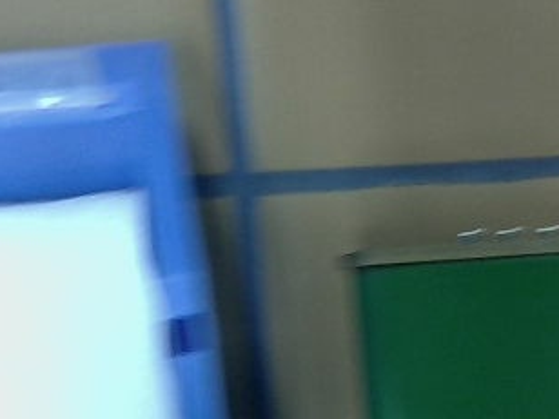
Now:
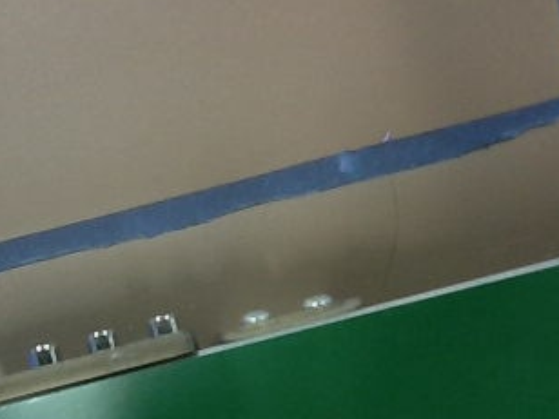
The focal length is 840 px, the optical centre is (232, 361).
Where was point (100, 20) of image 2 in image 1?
out of view
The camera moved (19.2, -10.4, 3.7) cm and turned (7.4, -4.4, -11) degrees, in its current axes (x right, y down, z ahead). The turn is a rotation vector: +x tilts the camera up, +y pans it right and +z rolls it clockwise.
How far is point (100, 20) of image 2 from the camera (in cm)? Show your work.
Same point in image 1: out of view, so can't triangulate
Depth by eye ≈ 25.5 cm
